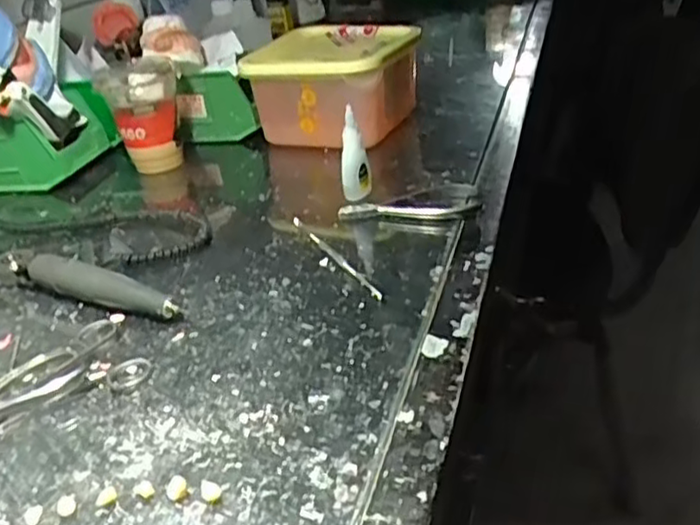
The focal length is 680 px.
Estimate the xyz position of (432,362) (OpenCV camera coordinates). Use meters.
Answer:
(0.052, 0.062, 0.423)

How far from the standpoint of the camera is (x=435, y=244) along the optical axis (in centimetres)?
54.9

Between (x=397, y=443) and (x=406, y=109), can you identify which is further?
(x=406, y=109)

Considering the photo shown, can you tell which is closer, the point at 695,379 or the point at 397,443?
the point at 397,443

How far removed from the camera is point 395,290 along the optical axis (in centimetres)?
49.6

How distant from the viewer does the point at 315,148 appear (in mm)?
777

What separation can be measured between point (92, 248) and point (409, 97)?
41.7 cm

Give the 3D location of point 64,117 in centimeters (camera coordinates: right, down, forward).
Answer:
(-31.9, -16.2, 75.4)

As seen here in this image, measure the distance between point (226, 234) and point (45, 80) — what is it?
1.114ft

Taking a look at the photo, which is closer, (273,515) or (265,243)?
(273,515)

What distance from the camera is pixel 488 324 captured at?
639 millimetres

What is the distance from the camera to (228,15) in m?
1.076

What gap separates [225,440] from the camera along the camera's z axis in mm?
381

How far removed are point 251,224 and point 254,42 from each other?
1.813 feet

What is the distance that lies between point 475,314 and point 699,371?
1198 millimetres

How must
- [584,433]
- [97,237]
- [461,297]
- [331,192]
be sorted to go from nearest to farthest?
[461,297]
[97,237]
[331,192]
[584,433]

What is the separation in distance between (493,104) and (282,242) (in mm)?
391

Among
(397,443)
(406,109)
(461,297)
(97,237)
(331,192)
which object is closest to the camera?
(397,443)

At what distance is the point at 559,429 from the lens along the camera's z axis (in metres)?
1.368

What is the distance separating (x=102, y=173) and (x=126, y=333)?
1.242ft

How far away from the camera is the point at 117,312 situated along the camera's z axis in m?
0.514

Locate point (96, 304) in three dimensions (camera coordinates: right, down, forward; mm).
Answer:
(-195, 32, 520)

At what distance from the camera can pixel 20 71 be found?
744 mm
